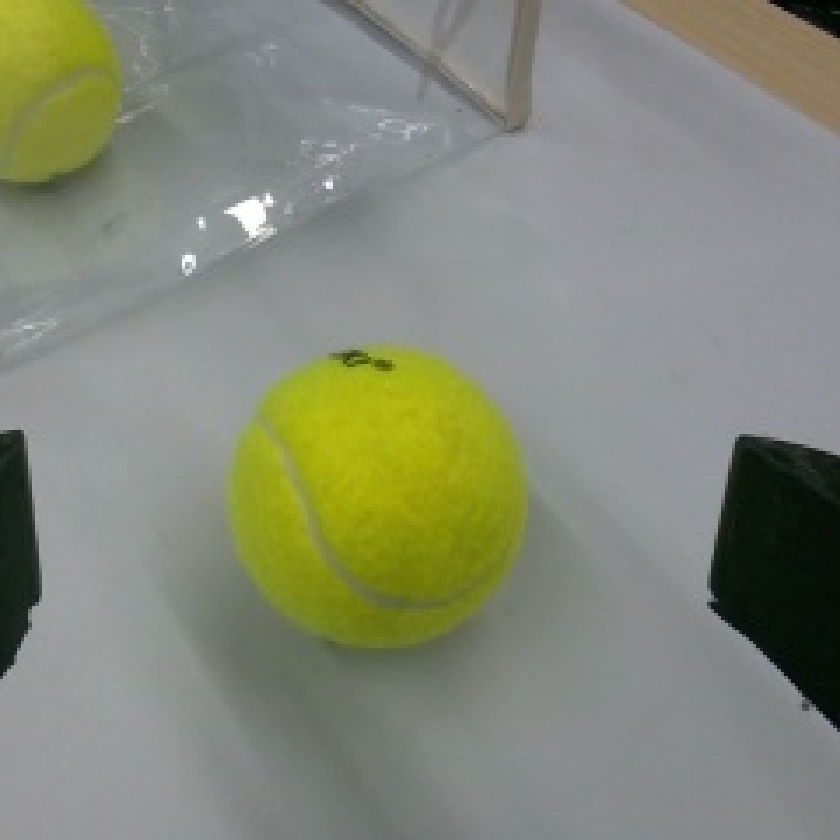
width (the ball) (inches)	2.5
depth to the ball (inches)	5.6
